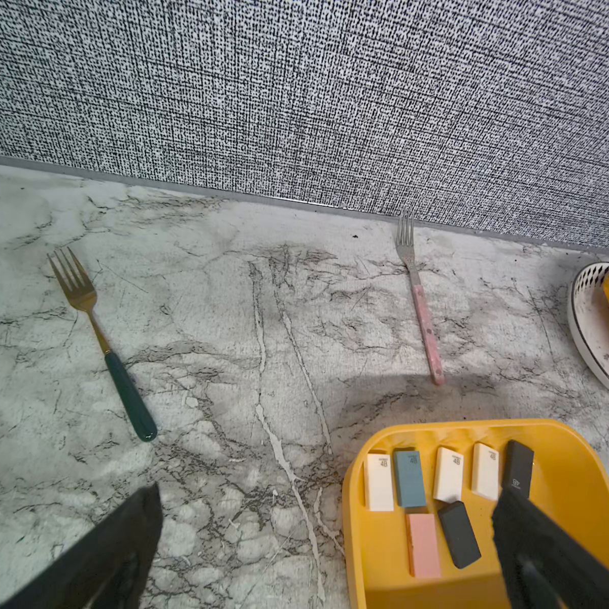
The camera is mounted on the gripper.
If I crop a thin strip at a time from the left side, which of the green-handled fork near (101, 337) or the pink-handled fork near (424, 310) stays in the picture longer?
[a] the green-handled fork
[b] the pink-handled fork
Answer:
[b] the pink-handled fork
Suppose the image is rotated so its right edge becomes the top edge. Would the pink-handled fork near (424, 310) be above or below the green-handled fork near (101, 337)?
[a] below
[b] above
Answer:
[b] above
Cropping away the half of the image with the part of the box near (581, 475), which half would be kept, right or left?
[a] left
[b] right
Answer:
[a] left
